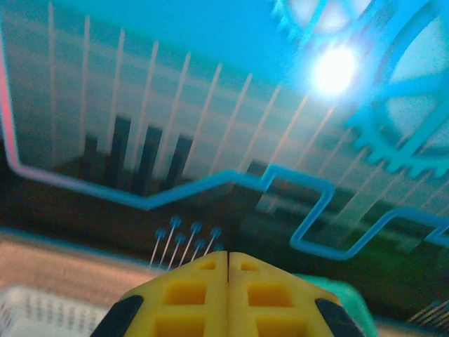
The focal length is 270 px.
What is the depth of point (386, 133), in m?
0.361
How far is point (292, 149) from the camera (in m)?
0.379
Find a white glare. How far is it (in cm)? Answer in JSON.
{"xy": [335, 67], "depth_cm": 31.3}
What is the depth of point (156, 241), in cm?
50.3
